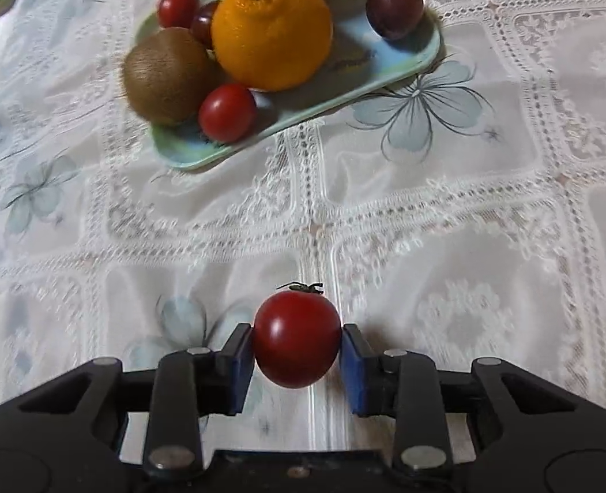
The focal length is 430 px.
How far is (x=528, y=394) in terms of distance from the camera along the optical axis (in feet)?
0.251

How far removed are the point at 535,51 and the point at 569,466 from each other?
0.798 feet

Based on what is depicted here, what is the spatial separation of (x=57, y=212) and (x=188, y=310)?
0.125 metres

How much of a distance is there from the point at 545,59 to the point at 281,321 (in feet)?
0.709

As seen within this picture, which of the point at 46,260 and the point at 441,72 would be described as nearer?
the point at 441,72

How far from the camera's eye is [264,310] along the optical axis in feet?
0.458

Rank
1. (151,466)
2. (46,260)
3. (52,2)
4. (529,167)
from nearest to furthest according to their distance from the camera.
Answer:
(151,466), (529,167), (46,260), (52,2)

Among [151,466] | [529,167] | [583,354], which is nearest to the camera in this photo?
[151,466]

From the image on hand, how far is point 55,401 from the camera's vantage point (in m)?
0.071

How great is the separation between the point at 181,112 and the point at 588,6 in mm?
279

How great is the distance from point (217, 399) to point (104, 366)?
1.15 inches

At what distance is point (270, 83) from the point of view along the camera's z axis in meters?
0.232

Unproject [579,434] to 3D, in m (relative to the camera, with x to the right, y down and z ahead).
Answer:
(0.046, 0.032, 0.056)

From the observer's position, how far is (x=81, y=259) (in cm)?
24.3

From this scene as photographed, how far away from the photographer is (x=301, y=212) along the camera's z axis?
228 mm

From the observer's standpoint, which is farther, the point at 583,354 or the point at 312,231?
the point at 312,231

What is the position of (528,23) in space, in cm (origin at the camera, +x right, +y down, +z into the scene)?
(14.3, -13.9, 21.7)

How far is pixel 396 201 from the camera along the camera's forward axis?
0.701 ft

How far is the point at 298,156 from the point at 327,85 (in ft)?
0.161

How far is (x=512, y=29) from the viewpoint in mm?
220

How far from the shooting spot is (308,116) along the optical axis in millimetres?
238

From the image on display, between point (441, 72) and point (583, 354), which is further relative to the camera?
point (441, 72)

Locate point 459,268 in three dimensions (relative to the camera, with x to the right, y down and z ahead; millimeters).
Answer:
(75, 11, 195)
